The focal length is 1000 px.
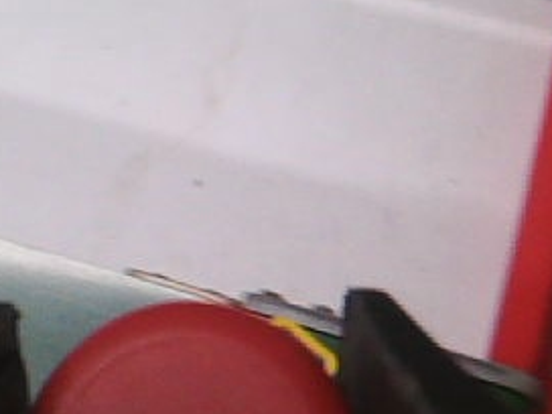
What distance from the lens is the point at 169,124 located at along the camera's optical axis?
0.365 meters

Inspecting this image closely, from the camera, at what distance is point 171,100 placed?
0.368 meters

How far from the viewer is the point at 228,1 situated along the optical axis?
387 mm

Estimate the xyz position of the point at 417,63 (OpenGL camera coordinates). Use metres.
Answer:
(0.053, 0.054, -0.378)

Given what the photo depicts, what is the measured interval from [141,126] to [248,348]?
10.44 inches

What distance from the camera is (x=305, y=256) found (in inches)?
13.61

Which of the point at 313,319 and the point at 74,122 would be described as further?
the point at 74,122

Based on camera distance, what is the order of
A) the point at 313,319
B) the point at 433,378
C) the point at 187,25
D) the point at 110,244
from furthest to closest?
the point at 187,25 → the point at 110,244 → the point at 313,319 → the point at 433,378

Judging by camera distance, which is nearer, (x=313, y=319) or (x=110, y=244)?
(x=313, y=319)

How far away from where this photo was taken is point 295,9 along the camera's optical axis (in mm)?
387

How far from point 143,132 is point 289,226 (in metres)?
0.064

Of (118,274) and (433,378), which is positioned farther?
(118,274)

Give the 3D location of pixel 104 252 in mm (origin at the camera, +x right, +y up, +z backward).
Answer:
(-59, -16, -343)

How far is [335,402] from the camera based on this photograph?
106 millimetres

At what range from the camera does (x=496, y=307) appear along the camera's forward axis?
0.341m

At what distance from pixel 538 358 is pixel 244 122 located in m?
0.128

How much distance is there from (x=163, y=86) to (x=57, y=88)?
40mm

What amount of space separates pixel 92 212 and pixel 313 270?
3.12 inches

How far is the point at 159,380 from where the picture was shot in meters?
0.105

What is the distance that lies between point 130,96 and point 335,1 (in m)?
0.089

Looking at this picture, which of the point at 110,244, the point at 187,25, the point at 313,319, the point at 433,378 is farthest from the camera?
the point at 187,25

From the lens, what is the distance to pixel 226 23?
0.383 m

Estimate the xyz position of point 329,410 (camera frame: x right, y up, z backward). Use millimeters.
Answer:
(5, -20, -104)
